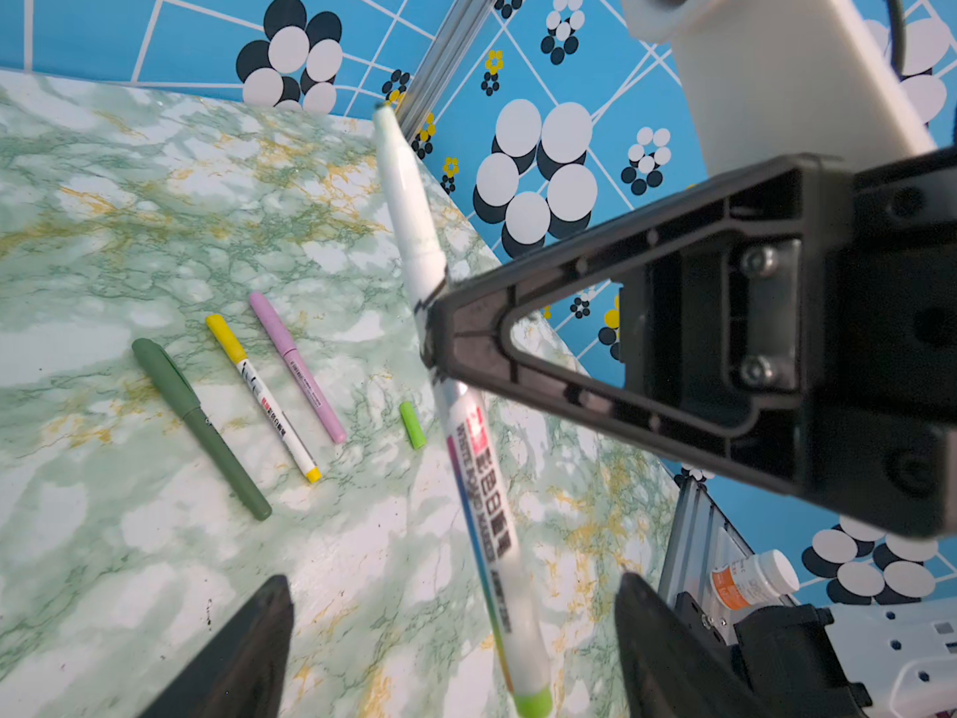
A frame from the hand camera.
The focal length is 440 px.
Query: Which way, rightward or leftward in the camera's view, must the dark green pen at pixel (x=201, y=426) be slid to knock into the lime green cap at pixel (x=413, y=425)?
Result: rightward
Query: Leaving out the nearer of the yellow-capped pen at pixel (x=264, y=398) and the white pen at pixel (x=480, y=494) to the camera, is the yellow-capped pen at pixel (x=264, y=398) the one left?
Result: yes
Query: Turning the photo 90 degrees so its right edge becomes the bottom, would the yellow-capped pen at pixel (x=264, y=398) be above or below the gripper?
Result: above
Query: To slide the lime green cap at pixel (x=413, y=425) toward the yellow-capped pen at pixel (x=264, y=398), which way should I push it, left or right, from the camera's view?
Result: left
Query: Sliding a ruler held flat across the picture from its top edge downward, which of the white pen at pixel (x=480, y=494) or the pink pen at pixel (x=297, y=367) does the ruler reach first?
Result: the pink pen
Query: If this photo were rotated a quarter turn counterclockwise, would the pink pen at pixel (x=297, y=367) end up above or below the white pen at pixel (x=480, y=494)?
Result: below
